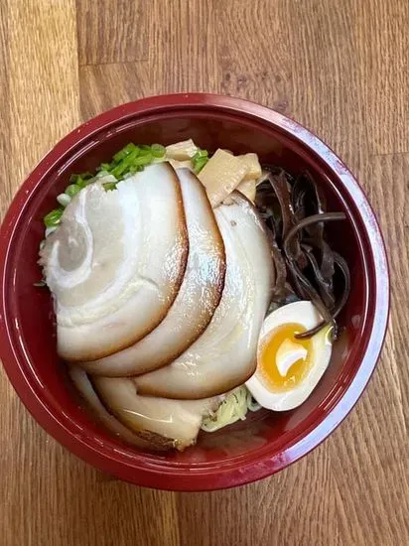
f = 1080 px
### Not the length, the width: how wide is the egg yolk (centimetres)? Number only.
2.6

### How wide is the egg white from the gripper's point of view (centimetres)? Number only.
3.4

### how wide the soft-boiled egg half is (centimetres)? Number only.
3.5

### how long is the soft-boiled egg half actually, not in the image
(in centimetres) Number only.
5.5

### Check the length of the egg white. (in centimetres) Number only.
5.5

